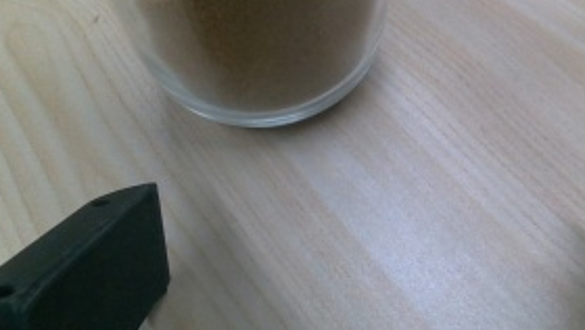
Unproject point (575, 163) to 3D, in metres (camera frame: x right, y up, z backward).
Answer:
(0.078, 0.000, -0.117)

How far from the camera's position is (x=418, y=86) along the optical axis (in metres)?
0.13

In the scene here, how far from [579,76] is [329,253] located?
0.311 feet

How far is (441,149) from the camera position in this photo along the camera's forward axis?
0.12 meters

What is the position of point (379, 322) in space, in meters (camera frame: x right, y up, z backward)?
(0.020, -0.036, -0.103)

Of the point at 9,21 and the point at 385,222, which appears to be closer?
the point at 385,222

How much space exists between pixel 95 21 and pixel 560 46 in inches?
6.08

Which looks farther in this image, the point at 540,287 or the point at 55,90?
the point at 55,90

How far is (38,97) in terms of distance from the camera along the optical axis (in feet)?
0.48

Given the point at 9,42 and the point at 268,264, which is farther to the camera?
the point at 9,42

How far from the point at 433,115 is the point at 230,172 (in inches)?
2.34

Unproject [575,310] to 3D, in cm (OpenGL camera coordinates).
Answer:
(6.7, -3.4, -9.9)

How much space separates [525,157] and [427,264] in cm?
4.3

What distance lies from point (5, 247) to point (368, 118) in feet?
0.33

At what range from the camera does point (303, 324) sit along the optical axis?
10.4 cm

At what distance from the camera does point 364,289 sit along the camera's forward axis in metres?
0.11

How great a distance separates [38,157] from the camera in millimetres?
134

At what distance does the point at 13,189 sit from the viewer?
130mm

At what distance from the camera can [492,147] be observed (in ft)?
0.40

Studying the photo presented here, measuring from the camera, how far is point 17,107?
14.4cm

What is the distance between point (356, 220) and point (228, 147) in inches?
1.64
